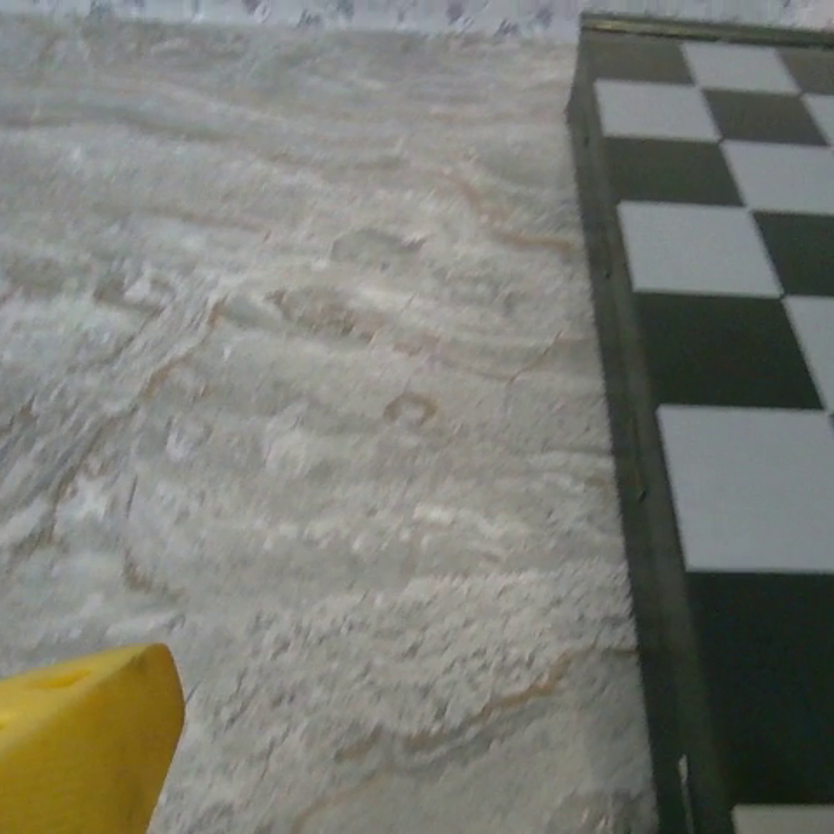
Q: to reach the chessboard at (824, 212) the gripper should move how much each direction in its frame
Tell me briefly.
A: Looks like 0.096 meters right, 0.041 meters up and 0.144 meters forward.
